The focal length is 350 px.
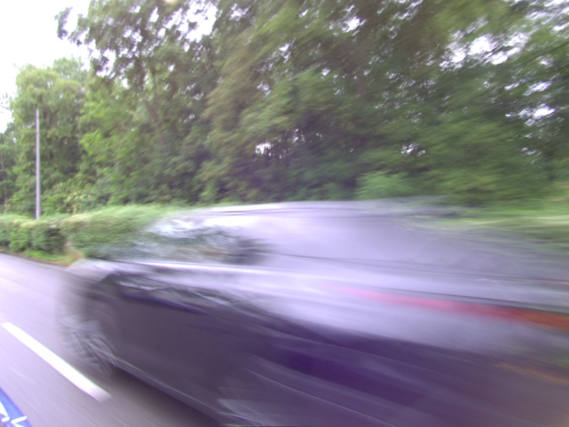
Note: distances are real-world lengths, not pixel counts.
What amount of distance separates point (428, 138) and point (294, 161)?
665 centimetres

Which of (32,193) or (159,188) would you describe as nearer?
(159,188)

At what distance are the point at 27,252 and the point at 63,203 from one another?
15.0 meters

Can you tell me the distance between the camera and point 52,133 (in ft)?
105

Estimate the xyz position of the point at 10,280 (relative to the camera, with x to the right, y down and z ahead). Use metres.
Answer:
(-7.16, 1.71, 9.00)

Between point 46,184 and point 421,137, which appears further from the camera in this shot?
point 46,184

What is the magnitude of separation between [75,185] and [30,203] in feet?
21.9

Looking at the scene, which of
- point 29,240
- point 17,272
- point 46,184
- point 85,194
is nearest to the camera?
point 17,272

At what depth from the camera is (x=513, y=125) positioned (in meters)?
14.6

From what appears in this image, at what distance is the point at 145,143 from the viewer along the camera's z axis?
23.6 metres

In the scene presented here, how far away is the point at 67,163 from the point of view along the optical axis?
3428 centimetres

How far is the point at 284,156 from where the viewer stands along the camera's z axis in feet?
69.3

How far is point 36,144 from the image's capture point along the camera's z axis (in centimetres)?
3380

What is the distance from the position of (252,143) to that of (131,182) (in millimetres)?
11723

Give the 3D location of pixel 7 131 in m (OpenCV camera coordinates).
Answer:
(-38.81, -11.21, 48.20)

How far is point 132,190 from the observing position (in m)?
20.9

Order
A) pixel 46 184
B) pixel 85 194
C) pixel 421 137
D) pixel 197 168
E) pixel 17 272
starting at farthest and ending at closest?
1. pixel 46 184
2. pixel 85 194
3. pixel 197 168
4. pixel 421 137
5. pixel 17 272

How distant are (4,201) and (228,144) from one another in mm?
51457

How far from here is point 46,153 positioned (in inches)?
1262

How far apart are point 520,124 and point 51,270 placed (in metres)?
18.2

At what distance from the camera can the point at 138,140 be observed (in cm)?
2463

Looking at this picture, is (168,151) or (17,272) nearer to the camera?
(17,272)

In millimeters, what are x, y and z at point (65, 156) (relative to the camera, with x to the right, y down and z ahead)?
(-21809, -5510, 34452)
